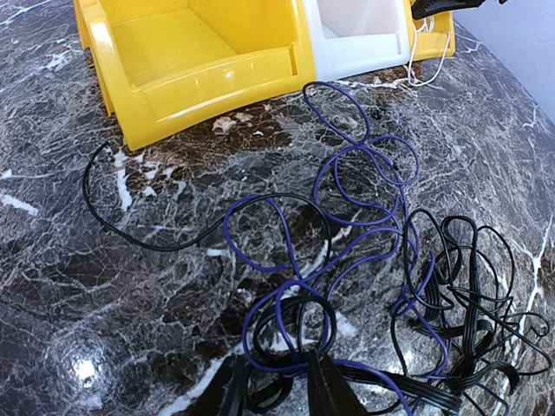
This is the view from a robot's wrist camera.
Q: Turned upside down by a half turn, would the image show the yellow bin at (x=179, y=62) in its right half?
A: yes
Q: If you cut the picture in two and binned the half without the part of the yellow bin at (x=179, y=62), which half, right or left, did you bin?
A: right
